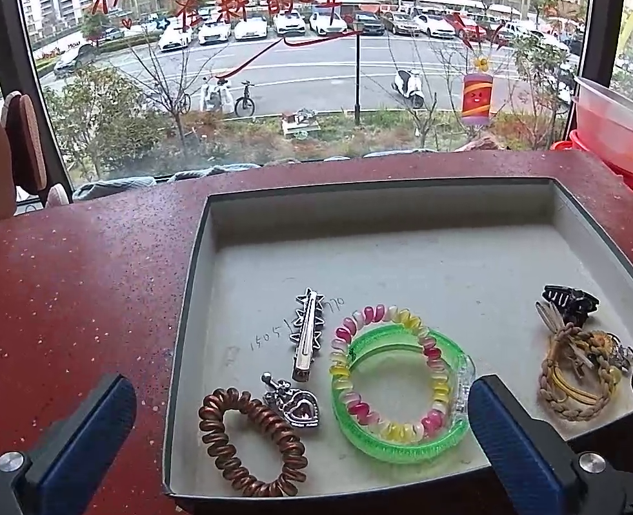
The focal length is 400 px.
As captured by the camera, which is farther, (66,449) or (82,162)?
(82,162)

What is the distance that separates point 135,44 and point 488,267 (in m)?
1.000

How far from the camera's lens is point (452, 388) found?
0.597ft

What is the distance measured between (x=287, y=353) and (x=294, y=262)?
0.248 feet

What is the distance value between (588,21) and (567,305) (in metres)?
1.257

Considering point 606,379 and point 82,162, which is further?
point 82,162

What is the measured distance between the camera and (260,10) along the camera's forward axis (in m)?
0.848

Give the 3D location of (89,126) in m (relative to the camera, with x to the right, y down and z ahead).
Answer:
(-0.659, -0.385, 0.984)

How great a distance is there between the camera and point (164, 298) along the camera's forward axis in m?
0.256

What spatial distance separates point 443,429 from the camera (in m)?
0.167

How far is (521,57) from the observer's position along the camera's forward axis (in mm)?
983

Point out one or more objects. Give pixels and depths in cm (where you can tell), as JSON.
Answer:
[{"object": "red speckled table", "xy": [39, 338], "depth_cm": 22.4}, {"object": "grey tray", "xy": [361, 202], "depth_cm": 29.3}, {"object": "silver heart pendant", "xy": [293, 402], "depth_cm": 18.7}, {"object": "silver hair clip", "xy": [306, 341], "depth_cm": 21.5}, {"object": "brown spiral hair tie", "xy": [251, 444]}, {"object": "green bangle", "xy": [400, 396]}]

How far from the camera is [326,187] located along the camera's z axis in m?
0.290

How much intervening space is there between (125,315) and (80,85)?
3.223ft

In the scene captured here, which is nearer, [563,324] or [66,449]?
[66,449]

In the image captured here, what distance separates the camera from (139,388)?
0.662 feet

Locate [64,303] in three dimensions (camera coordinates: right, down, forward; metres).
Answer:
(-0.185, 0.033, 0.250)

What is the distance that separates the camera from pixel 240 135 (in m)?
1.073
